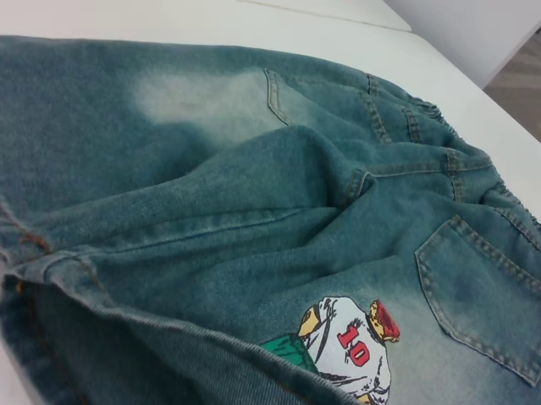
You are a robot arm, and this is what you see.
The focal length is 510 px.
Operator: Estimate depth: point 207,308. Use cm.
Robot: 23.6 centimeters
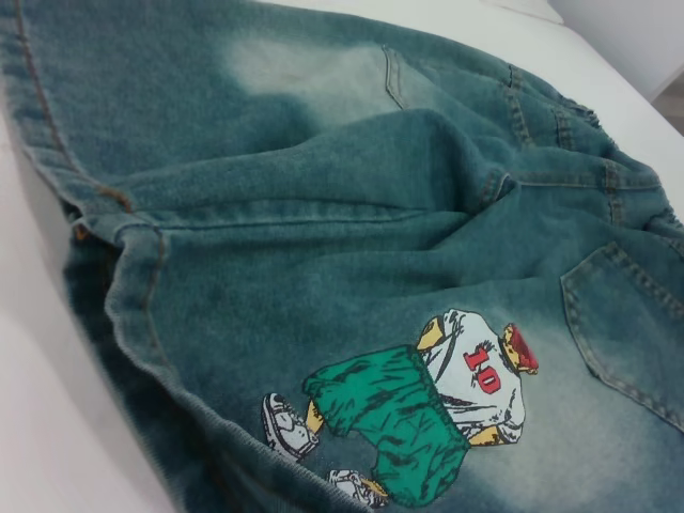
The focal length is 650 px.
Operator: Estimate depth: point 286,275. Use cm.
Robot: 25.2 centimeters
